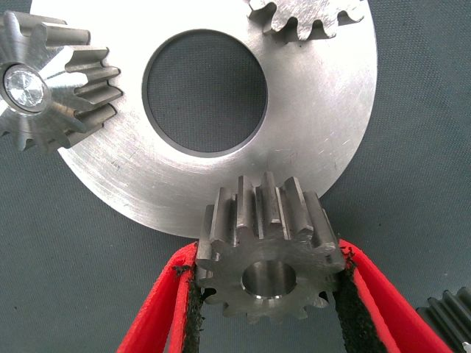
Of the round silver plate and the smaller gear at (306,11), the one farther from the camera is the round silver plate.
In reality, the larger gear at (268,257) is 0.04 meters wide.
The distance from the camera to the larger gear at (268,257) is 0.08 meters.
